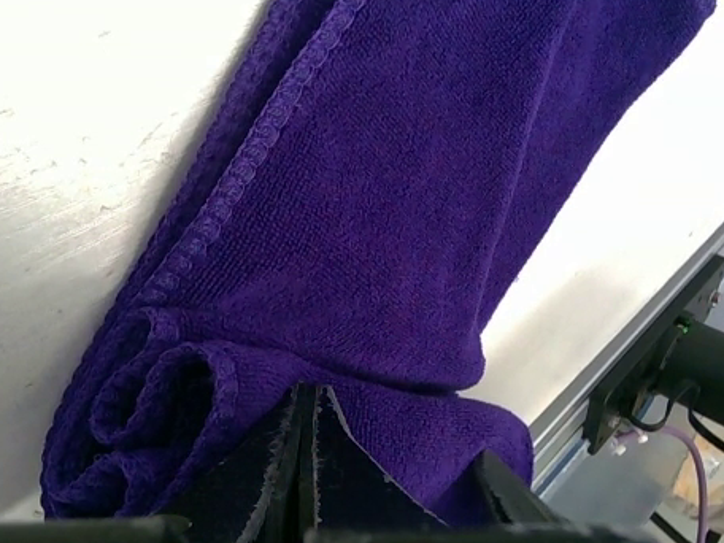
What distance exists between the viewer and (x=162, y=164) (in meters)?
0.120

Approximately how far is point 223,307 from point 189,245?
1.5 centimetres

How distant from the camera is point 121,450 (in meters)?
0.111

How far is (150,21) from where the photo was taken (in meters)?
0.107

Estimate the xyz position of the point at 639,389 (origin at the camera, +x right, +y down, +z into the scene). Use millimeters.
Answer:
(200, 86, 450)

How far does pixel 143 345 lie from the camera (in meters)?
0.119

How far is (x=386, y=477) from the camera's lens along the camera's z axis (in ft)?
0.293

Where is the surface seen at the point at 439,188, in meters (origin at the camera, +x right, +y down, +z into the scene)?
(0.020, -0.021, 0.161)

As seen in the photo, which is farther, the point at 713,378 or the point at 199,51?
the point at 713,378

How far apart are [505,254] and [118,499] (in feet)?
0.471

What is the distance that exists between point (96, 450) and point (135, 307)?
3.2cm

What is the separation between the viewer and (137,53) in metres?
0.108

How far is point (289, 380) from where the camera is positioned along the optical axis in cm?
13.1

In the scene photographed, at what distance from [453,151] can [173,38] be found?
2.98 inches

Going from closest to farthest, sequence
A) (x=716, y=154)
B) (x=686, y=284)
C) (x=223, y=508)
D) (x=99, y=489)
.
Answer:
1. (x=223, y=508)
2. (x=99, y=489)
3. (x=716, y=154)
4. (x=686, y=284)

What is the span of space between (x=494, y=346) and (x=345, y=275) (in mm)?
142

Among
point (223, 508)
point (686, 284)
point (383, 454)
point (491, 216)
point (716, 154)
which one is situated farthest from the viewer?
point (686, 284)

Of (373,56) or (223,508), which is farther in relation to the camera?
(373,56)

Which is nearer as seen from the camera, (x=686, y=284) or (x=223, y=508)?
(x=223, y=508)

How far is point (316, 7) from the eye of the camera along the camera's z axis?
0.124m

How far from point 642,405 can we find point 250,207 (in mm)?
436

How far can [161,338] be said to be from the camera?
0.114 m

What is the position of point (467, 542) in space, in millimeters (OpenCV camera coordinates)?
(6, 15, 33)
